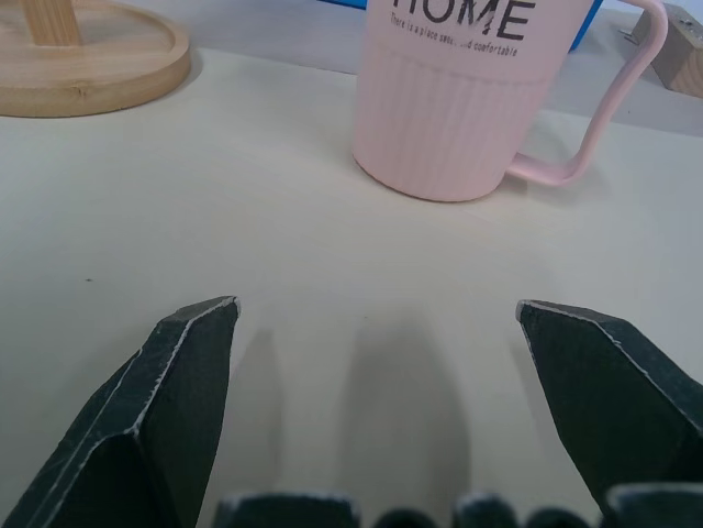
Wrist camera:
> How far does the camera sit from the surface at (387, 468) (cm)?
Looks like 10.0 cm.
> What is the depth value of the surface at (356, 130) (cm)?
It's 18.8 cm away.
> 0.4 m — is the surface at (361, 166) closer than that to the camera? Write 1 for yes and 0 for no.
1
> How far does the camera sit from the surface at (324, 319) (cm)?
Somewhere near 12.9 cm.
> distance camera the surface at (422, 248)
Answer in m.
That's 0.160 m.
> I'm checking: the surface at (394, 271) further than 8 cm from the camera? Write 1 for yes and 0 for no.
1
